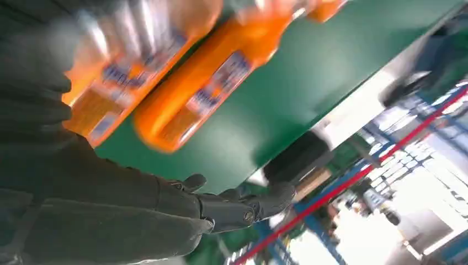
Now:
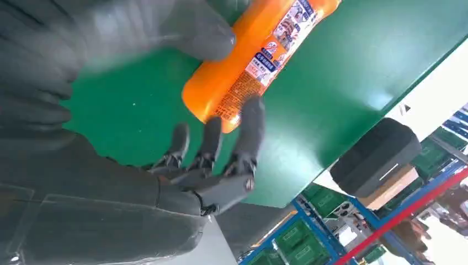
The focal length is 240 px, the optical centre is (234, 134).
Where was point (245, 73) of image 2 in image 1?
[186, 108]
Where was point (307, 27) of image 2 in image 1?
[242, 74]
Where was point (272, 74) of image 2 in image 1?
[210, 108]
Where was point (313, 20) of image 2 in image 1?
[247, 69]
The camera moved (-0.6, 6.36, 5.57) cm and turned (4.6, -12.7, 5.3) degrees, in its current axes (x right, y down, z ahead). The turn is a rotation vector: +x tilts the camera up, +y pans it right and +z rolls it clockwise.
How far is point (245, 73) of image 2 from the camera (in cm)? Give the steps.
Same point in image 1: (186, 108)
Lens distortion: small
With the camera's turn undone = (186, 108) rotated by (-4.6, 12.7, -5.3) degrees = (239, 130)
Shift in y = 130 − 73 = 57 px
Pixels from centre = 130 − 134 = -4 px
Depth = (focal length × move down − pixels from centre × move ahead) ÷ shift = (240 × 6.36 − (-4) × 5.57) ÷ 57 = (1526.4 − (-22.28)) ÷ 57 = 1548.68 ÷ 57 = 27.2 cm
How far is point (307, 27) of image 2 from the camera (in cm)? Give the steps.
Same point in image 1: (242, 74)
Lens distortion: small
With the camera's turn undone = (242, 74) rotated by (-4.6, 12.7, -5.3) degrees = (291, 90)
Shift in y = 90 − 27 = 63 px
Pixels from centre = 90 − 134 = -44 px
Depth = (focal length × move down − pixels from centre × move ahead) ÷ shift = (240 × 6.36 − (-44) × 5.57) ÷ 63 = (1526.4 − (-245.08)) ÷ 63 = 1771.48 ÷ 63 = 28.1 cm
